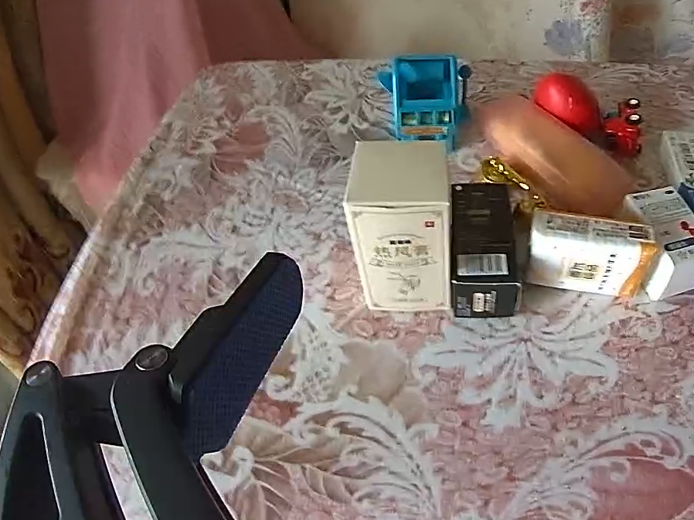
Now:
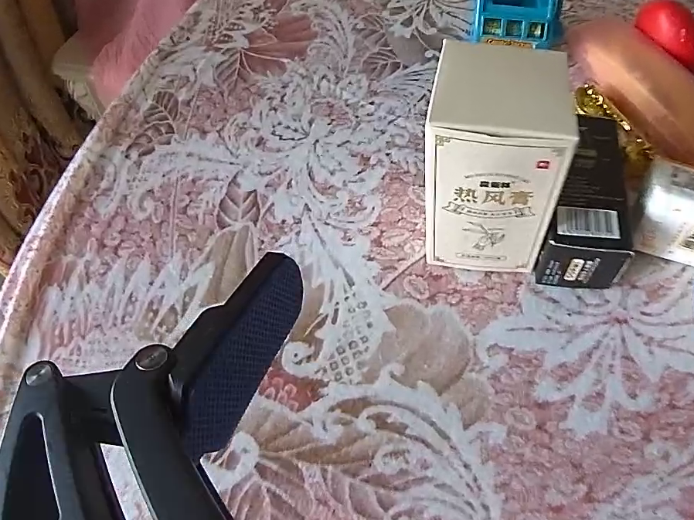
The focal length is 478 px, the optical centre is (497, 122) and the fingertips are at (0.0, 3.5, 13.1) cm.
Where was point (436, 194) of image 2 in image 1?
[361, 254]
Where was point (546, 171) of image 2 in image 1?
[434, 229]
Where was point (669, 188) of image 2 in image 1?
[545, 232]
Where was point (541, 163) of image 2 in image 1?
[428, 223]
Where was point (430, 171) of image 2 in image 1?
[354, 238]
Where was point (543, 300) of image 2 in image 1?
[461, 329]
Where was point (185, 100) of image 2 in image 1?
[169, 199]
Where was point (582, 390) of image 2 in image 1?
[497, 394]
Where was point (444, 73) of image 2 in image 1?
[357, 164]
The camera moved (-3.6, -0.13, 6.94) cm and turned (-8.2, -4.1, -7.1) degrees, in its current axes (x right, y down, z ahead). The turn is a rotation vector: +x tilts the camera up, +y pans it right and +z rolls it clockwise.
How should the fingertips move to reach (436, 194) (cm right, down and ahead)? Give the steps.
Same point in image 1: (361, 254)
Lens distortion: too large to triangulate
Depth by eye ≈ 18.0 cm
Right of the camera = (x - centre x) * depth / focal length = (436 - 497) * 18.0 / 478 = -2.3 cm
Down from the camera = (y - centre y) * depth / focal length = (194 - 122) * 18.0 / 478 = 2.7 cm
From the fingertips = (right, down, depth) - fingertips = (-2.3, 2.7, 18.0) - (0.0, 3.5, 13.1) = (-2.3, -0.8, 4.9) cm
Would the fingertips close on that exact spot? no
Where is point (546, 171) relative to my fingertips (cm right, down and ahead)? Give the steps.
Same point in image 1: (434, 229)
Lens distortion: small
Without the rotation = (434, 229) rotated by (8.2, 4.1, 7.1) degrees = (461, 152)
Shift in x = 461 - 546 = -85 px
Pixels from centre = 461 - 497 = -36 px
Depth = (focal length * move right - pixels from centre * move ahead) / shift = (478 * (-3.6) - (-36) * 6.94) / (-85) = (-1720.8 - (-249.84)) / (-85) = -1470.96 / (-85) = 17.3 cm
Right of the camera = (x - centre x) * depth / focal length = (546 - 497) * 17.3 / 478 = 1.8 cm
Down from the camera = (y - centre y) * depth / focal length = (171 - 122) * 17.3 / 478 = 1.8 cm
From the fingertips = (right, down, depth) - fingertips = (1.8, 1.8, 17.3) - (0.0, 3.5, 13.1) = (1.8, -1.7, 4.2) cm
Would the fingertips close on that exact spot? no
